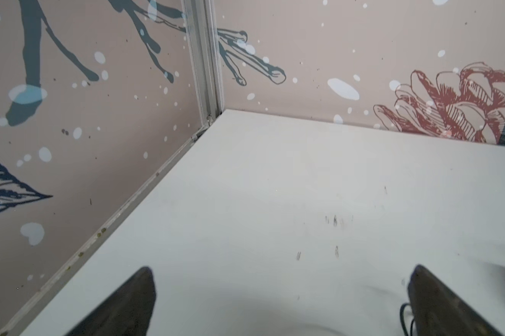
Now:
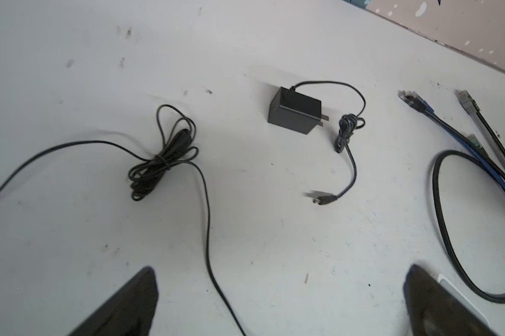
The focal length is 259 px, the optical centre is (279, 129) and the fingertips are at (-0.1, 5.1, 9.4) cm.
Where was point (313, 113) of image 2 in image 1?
out of view
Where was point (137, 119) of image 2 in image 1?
[365, 318]
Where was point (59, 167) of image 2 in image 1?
out of view
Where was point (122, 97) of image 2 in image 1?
[347, 290]
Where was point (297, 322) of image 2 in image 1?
out of view
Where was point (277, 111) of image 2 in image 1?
out of view
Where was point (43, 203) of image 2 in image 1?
out of view
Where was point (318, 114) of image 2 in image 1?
out of view
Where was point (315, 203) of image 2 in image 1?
out of view
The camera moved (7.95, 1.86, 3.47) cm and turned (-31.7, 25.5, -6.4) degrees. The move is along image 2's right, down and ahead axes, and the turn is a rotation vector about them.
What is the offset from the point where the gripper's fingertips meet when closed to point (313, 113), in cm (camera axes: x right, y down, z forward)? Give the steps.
Match in image 1: out of view, so can't triangulate
Estimated depth ≈ 27.1 cm
Right of the camera = (x − centre x) × depth / focal length = (313 − 279) × 27.1 / 259 = 3.6 cm
Down from the camera = (y − centre y) × depth / focal length = (113 − 129) × 27.1 / 259 = -1.7 cm
Offset = (right, down, depth) − fingertips = (3.6, -1.7, 27.1) − (-0.1, 5.1, 9.4) = (3.7, -6.8, 17.7) cm
Between the fingers? no
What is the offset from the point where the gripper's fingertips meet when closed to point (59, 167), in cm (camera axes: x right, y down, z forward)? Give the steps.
Match in image 1: out of view, so can't triangulate
Estimated depth ≈ 19.2 cm
Right of the camera ≈ -16.4 cm
Down from the camera ≈ 2.6 cm
Offset = (right, down, depth) − fingertips = (-16.4, 2.6, 19.2) − (-0.1, 5.1, 9.4) = (-16.3, -2.5, 9.8) cm
Between the fingers? no
